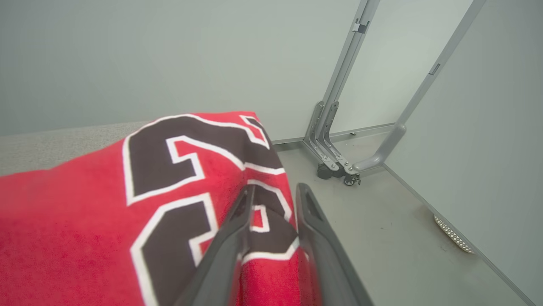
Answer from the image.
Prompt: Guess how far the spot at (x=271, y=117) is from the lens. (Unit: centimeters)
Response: around 75.1 cm

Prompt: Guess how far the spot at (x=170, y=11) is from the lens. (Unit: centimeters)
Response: around 43.1 cm

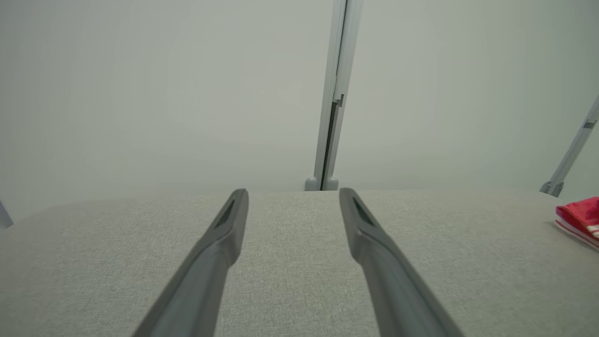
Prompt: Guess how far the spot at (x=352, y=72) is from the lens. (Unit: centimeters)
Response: around 64.1 cm

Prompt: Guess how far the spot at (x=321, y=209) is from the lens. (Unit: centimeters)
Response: around 37.3 cm

